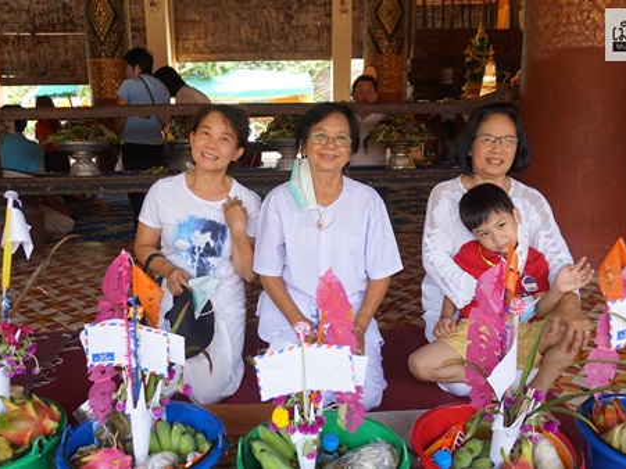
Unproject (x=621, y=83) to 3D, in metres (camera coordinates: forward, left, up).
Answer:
(3.72, -1.91, 0.93)

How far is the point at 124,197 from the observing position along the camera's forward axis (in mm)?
7712

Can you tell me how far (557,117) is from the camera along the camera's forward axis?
3.82 m

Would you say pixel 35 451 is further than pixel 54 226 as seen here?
No

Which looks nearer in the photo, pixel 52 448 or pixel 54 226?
pixel 52 448

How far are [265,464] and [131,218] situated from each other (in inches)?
214

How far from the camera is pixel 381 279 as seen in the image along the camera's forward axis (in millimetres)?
2013

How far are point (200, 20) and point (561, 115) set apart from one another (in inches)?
313

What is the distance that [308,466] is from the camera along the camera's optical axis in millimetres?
1180

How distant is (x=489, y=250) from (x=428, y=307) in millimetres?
367

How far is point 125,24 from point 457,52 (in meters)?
4.74

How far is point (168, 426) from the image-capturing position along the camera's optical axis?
1343 mm

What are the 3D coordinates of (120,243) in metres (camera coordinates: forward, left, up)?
(5.06, 1.66, -0.08)

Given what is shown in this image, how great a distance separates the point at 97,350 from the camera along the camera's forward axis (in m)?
1.21

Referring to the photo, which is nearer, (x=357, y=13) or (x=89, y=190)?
(x=89, y=190)

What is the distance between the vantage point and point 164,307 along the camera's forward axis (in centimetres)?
194

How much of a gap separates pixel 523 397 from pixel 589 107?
3.04 m

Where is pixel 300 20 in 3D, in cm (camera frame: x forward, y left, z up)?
(1047, 22, 378)

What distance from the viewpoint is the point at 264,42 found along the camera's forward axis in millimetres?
10522

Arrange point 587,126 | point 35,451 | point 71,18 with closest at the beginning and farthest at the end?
1. point 35,451
2. point 587,126
3. point 71,18

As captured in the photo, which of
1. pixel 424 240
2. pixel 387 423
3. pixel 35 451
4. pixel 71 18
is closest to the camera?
pixel 35 451

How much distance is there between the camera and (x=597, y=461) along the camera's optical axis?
4.37ft

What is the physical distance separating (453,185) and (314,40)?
8.99 m
